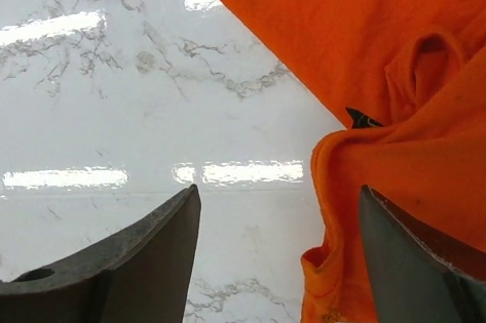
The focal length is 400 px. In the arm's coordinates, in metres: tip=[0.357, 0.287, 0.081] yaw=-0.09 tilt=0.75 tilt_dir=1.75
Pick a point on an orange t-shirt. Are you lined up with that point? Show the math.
Orange t-shirt: pixel (452, 19)
Going straight down, the gripper lands at: (310, 166)
Offset right in the image ≈ 0.066 m
Offset up in the image ≈ 0.072 m
Image right, in the arm's axes = (cos(yaw), sin(yaw)) = (cos(-0.09), sin(-0.09)) = (0.996, -0.090)
Image up, in the arm's axes = (-sin(yaw), cos(yaw)) = (0.090, 0.996)
Move = offset right × image right + offset up × image up = 0.066 × (0.996, -0.090) + 0.072 × (0.090, 0.996) = (0.072, 0.066) m
Target = tip + move = (0.357, 0.287) + (0.072, 0.066) = (0.429, 0.353) m
Distance to move = √(0.072² + 0.066²) = 0.098 m
Lined up (within 0.02 m)? 0.098 ≥ 0.02, so no
